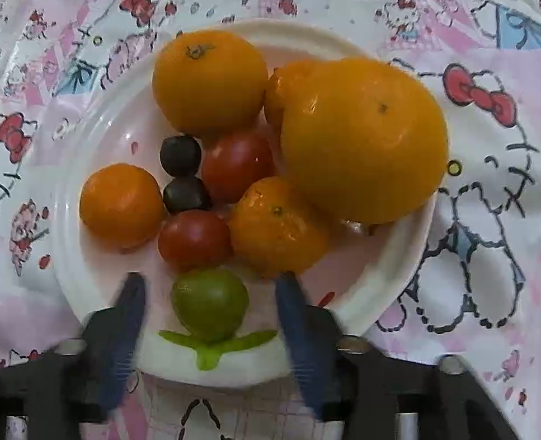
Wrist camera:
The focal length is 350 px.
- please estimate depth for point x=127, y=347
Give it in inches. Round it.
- Estimated at 3 inches.
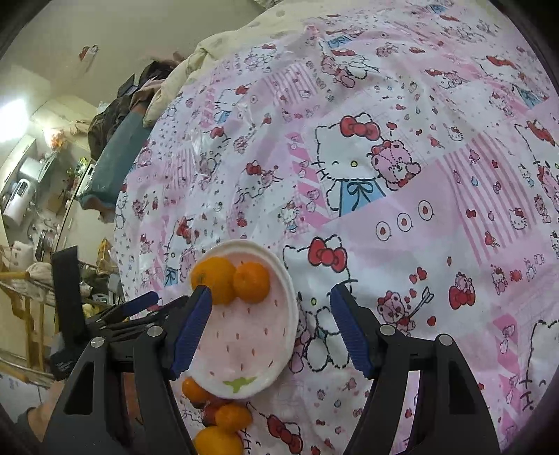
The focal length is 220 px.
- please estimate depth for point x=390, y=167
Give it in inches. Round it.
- Estimated at 7 inches.
